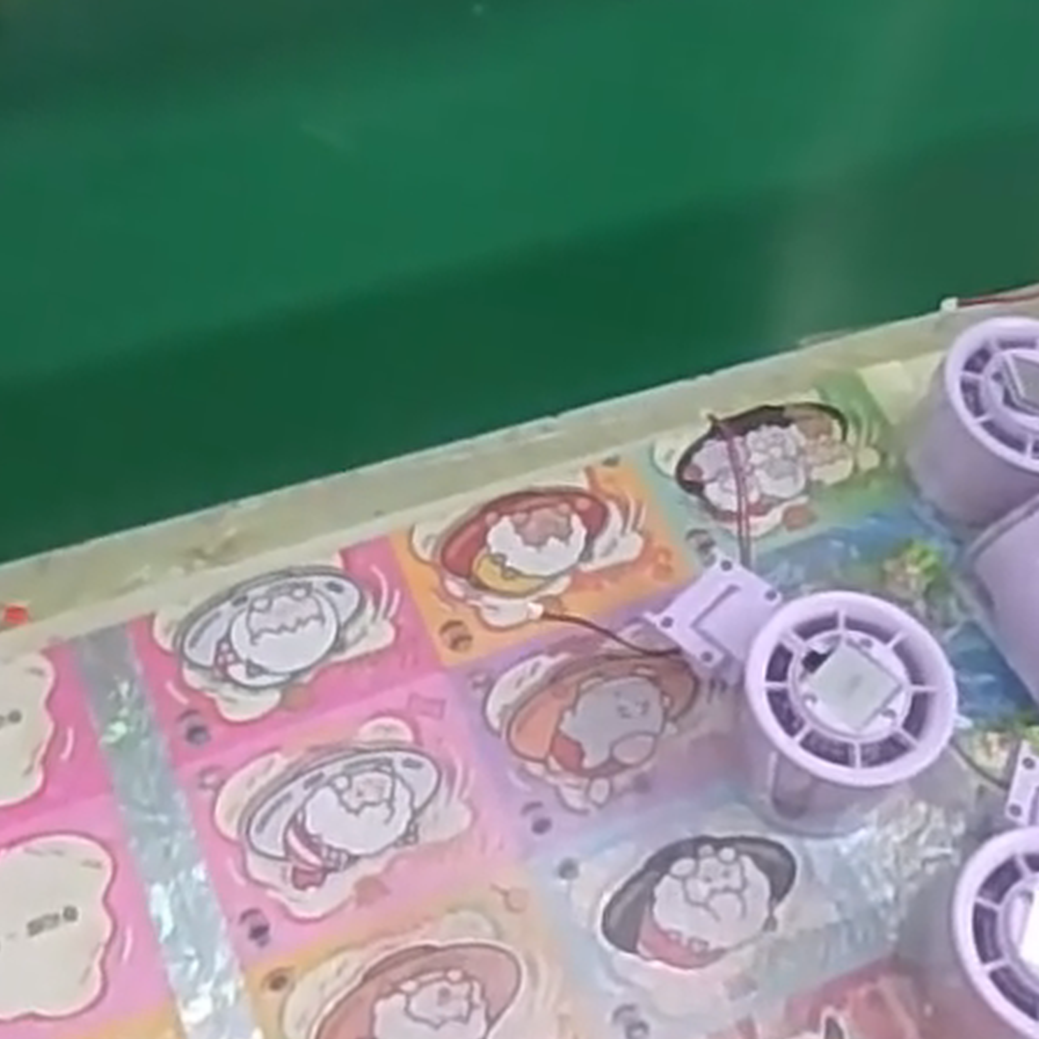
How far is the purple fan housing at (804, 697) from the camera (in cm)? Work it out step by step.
Edge pixels: (719, 561), (867, 813)
Physical size ≈ 9.0 cm
Apparent size = √((867 - 719)² + (813 - 561)²) = 292 px
Focal length ≈ 1430 px
Depth = focal length · physical size / apparent size = 1430 · 9.0 / 292 = 44.1 cm
